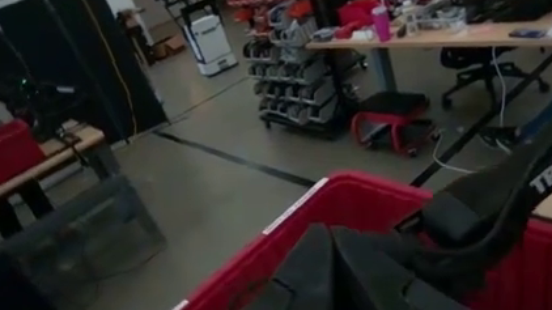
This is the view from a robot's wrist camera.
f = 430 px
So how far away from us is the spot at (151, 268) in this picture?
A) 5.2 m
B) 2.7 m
B
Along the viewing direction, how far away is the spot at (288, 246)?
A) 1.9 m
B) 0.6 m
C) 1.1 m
B
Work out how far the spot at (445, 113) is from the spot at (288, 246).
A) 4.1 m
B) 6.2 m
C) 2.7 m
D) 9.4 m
C
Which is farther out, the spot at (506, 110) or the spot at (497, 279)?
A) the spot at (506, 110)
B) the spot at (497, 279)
A
